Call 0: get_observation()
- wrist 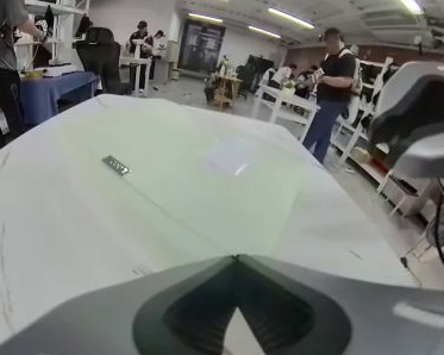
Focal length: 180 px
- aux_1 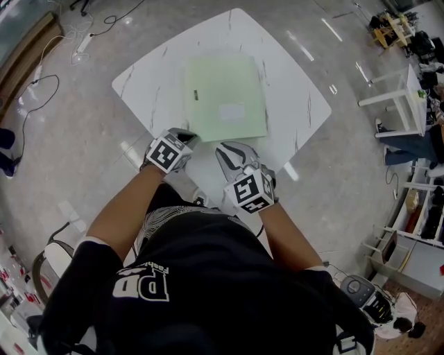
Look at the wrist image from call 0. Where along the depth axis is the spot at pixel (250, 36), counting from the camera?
15.8 feet
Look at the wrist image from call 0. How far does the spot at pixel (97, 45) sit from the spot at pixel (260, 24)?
17.8 feet
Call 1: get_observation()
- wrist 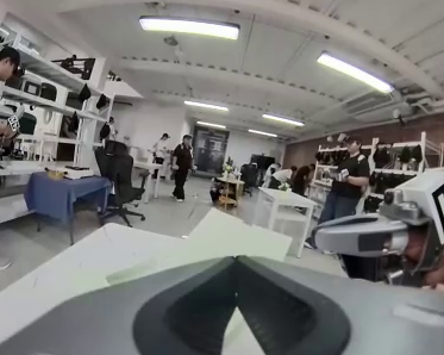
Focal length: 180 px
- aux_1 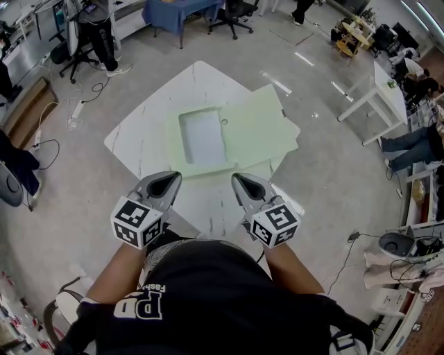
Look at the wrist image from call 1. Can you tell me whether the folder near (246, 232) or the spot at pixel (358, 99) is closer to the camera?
the folder near (246, 232)
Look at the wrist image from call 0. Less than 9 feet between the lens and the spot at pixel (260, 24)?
no
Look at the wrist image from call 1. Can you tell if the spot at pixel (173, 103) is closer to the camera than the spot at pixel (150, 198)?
no
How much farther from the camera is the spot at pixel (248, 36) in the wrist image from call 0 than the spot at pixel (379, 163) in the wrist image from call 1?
7.8 feet
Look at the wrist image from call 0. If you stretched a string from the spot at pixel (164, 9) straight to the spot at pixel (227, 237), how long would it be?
19.8 feet
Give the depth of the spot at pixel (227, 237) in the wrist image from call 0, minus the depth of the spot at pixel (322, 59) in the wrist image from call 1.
-5.0 feet
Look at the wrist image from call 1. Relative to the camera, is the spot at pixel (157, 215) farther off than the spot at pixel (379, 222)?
yes
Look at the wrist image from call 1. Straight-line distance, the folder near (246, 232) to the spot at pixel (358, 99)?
12.9 feet
